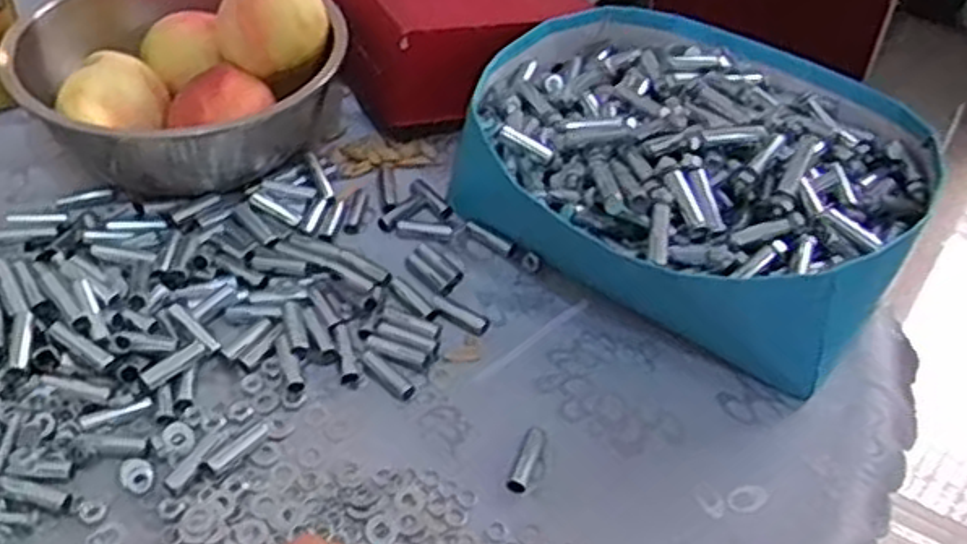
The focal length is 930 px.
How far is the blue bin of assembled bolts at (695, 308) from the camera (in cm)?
64.5
